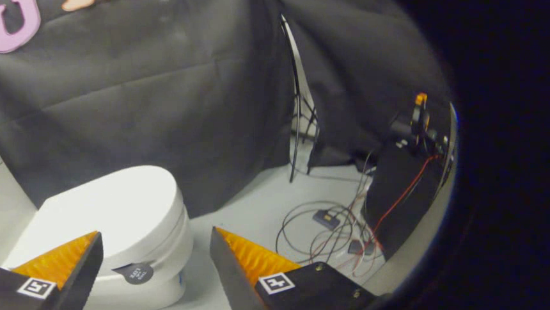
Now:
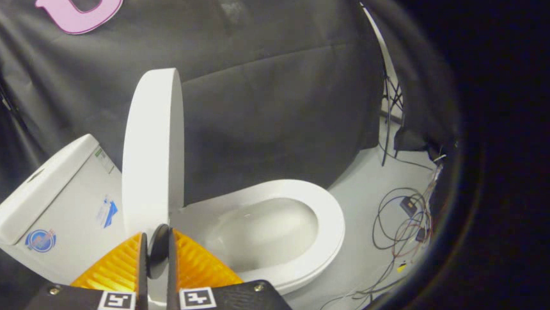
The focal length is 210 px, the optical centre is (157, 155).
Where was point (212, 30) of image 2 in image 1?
[101, 53]
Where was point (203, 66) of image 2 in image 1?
[88, 85]
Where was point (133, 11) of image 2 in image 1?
[45, 36]
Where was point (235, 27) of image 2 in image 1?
[121, 51]
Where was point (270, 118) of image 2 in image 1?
[146, 132]
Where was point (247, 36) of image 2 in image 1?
[131, 58]
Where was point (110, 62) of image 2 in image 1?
[19, 79]
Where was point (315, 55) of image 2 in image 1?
[199, 73]
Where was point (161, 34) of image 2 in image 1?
[60, 56]
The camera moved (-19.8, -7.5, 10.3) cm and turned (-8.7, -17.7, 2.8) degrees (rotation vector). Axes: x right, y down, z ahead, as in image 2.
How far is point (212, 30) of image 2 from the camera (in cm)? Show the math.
Match in image 1: (101, 53)
Lens distortion: too large to triangulate
Depth ≈ 53.0 cm
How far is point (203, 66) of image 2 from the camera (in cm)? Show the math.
Match in image 1: (88, 85)
Lens distortion: too large to triangulate
Depth ≈ 59.9 cm
